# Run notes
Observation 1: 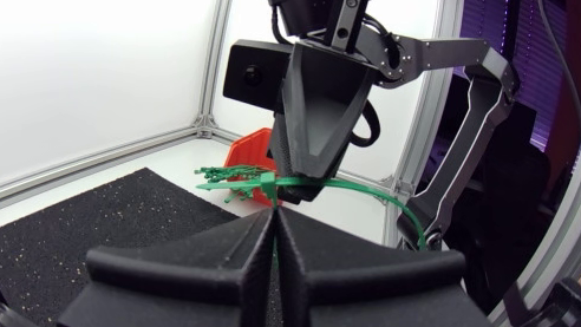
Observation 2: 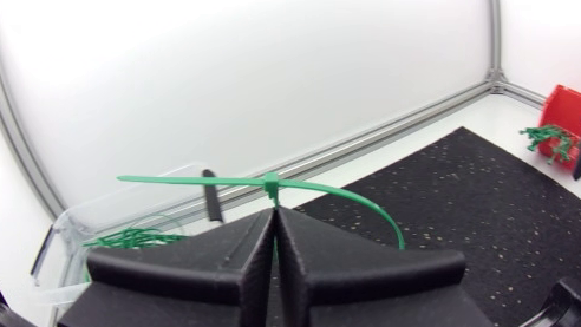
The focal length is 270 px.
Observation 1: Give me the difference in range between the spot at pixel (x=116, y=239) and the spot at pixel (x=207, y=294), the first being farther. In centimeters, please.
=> 33.4
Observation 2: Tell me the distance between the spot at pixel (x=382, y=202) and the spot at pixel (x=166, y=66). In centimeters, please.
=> 45.4
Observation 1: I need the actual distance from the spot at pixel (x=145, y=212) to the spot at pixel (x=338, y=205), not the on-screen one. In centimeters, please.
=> 47.4
